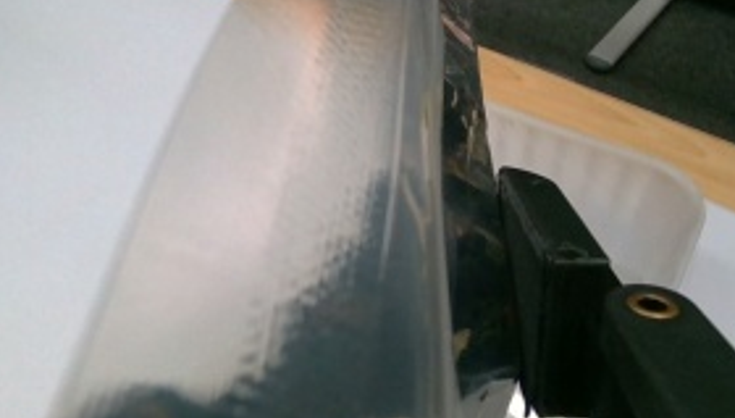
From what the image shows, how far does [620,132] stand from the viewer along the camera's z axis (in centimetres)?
38.5

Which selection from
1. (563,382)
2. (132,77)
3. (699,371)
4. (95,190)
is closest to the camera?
(699,371)

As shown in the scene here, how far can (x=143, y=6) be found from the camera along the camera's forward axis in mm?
508

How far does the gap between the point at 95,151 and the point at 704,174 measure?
41.0cm

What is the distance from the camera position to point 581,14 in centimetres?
151.2

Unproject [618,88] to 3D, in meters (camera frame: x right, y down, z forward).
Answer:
(0.602, -0.290, 1.313)

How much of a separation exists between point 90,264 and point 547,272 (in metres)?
0.33

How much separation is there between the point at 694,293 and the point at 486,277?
270 mm

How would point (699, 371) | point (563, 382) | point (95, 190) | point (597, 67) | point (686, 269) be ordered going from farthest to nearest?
point (597, 67), point (95, 190), point (686, 269), point (563, 382), point (699, 371)

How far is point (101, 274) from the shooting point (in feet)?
1.12

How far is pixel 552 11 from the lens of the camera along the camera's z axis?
60.45 inches

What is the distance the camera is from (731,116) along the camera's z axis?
48.27 inches

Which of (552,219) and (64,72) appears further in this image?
(64,72)

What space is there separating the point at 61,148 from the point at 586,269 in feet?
1.36

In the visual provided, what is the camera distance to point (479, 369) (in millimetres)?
84

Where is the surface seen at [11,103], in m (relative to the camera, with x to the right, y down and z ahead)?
(-0.267, -0.080, 0.443)

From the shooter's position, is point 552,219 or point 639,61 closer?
point 552,219

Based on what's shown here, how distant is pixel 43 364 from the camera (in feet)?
1.02

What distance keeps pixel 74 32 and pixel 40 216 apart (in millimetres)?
200

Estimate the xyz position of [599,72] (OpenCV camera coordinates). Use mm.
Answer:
(575, -338, 1354)

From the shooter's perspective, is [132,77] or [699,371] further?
[132,77]

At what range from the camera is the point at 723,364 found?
0.06m
